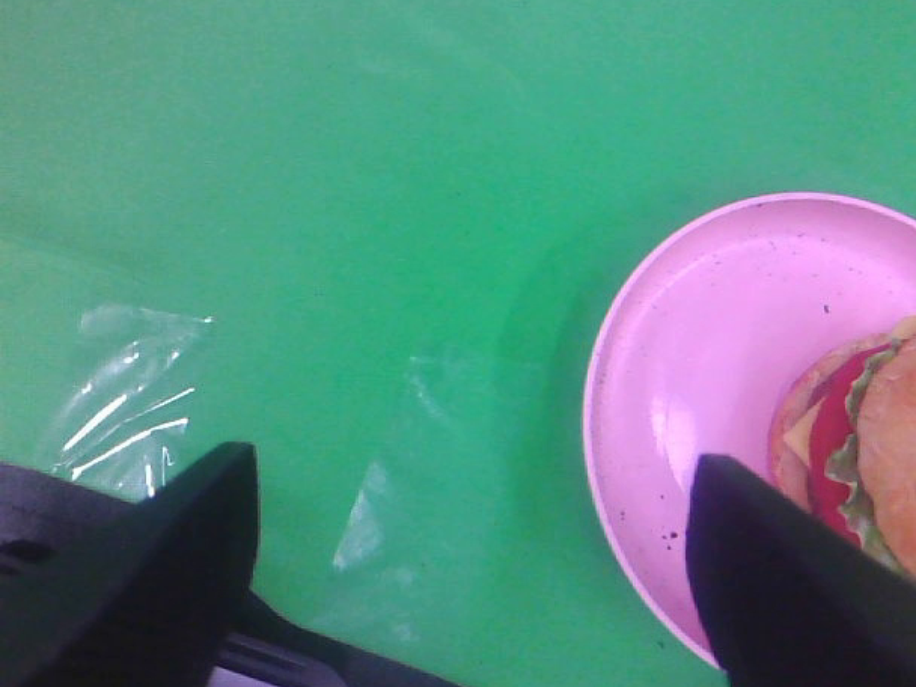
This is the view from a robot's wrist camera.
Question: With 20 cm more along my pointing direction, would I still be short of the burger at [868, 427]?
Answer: no

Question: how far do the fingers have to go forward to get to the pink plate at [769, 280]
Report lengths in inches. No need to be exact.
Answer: About 9 in.

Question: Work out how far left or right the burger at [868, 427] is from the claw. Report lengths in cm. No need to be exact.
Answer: Just about 14 cm to the right.

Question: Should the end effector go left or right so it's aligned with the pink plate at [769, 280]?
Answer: Right for the pink plate at [769, 280].

